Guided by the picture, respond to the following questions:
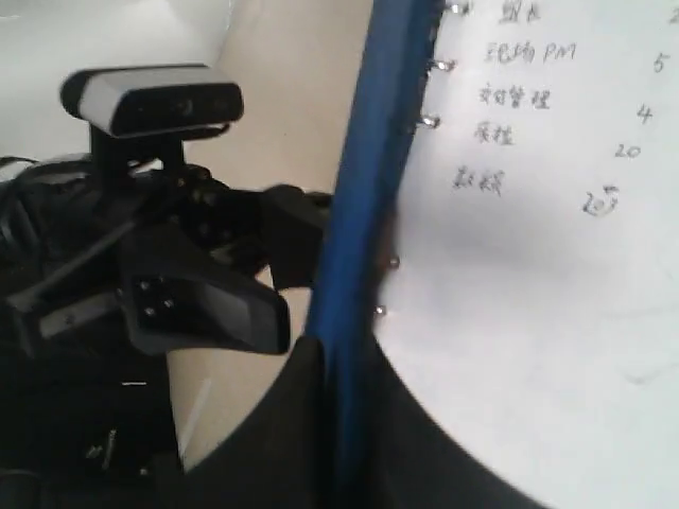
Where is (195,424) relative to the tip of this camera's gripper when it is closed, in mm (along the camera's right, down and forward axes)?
(-150, 171, 437)

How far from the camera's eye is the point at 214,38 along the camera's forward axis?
792 mm

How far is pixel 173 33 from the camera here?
760mm

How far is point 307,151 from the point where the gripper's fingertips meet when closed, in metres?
0.37

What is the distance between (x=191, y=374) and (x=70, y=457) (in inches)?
5.67

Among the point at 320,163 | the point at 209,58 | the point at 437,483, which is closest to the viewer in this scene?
the point at 437,483

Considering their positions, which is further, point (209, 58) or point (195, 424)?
point (209, 58)

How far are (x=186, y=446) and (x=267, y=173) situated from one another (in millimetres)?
307

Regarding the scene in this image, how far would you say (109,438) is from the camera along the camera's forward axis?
585 millimetres

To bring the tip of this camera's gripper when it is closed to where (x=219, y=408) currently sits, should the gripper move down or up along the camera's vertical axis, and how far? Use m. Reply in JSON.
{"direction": "down", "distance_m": 0.140}

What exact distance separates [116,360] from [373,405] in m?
0.63

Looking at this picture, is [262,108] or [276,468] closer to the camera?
[276,468]

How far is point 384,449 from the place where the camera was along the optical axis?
0.07m

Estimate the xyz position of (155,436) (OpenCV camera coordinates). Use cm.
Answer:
(-20.8, 23.1, 60.0)

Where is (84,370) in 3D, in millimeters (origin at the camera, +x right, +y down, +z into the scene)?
(-292, 159, 609)

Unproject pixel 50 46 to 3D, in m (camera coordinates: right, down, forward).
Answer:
(-0.383, -0.250, 0.704)

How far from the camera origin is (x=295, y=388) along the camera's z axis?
90mm

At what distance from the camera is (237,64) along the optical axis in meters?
0.73

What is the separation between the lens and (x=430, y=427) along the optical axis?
8.0 centimetres

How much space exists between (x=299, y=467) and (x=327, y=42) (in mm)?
466

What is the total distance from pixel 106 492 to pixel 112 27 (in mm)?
579

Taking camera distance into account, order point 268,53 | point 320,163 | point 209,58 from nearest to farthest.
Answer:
1. point 320,163
2. point 268,53
3. point 209,58

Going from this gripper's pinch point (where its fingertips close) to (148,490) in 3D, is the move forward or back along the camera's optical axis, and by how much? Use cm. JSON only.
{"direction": "forward", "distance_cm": 40.4}

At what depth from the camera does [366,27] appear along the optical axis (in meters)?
0.43

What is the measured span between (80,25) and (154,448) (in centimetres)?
54.8

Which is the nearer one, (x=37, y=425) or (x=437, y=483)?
(x=437, y=483)

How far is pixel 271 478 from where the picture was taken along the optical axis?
6.5 centimetres
